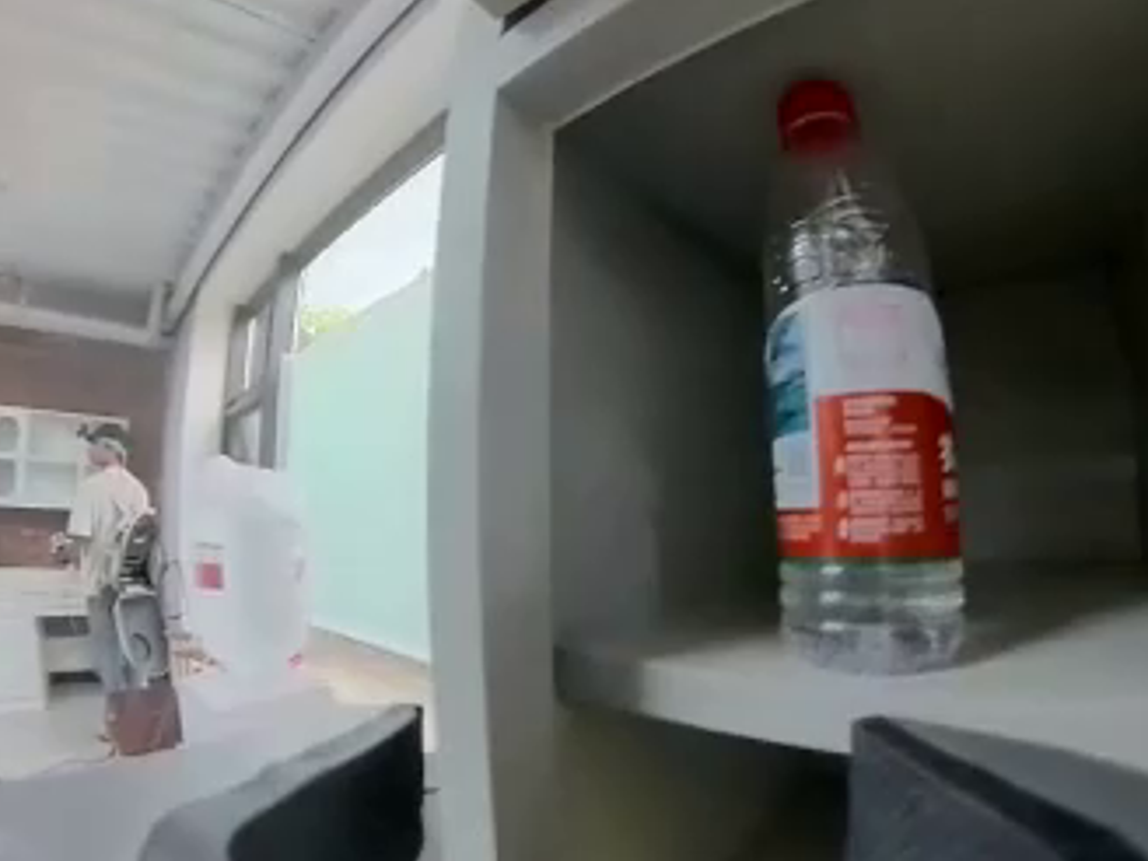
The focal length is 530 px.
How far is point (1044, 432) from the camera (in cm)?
36.5
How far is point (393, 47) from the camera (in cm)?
131.8
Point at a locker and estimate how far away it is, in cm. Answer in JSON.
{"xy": [498, 628], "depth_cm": 15.6}
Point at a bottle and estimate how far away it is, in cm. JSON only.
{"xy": [862, 414], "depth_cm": 15.5}
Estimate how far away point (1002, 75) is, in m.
0.168
